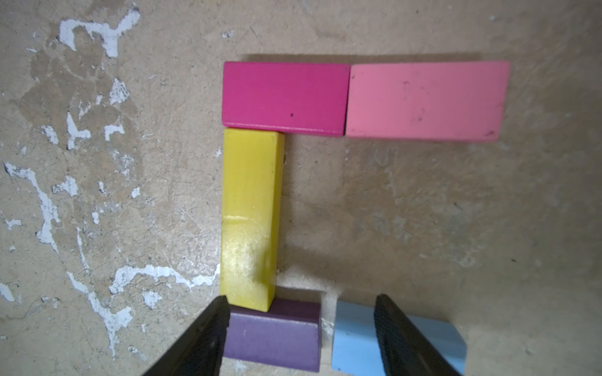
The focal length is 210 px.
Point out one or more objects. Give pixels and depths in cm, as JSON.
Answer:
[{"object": "light blue block", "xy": [353, 335], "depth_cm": 10.7}, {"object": "long yellow block", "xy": [250, 214], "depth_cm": 10.9}, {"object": "purple block", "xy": [273, 335], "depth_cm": 11.4}, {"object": "magenta block", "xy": [283, 98], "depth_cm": 9.8}]

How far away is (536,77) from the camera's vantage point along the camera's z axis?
3.62 inches

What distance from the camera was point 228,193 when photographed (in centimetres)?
11.0

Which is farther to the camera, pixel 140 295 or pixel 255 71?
pixel 140 295

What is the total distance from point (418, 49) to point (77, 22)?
0.199m

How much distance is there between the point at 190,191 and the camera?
13.1cm

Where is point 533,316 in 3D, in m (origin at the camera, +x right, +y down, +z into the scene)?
(0.115, 0.060, 0.104)

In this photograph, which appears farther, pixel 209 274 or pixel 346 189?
pixel 209 274

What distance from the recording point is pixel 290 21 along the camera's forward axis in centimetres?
10.8

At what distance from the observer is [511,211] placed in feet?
0.328

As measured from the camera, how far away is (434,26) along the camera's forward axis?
0.318ft

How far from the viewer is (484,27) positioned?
3.68 inches

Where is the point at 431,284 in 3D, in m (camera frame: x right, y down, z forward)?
(0.069, 0.047, 0.111)

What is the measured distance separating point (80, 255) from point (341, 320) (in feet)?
0.614

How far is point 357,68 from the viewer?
0.091m

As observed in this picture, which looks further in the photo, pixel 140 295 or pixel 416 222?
pixel 140 295

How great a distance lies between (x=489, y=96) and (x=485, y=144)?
0.080ft

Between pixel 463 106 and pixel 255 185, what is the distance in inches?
3.76
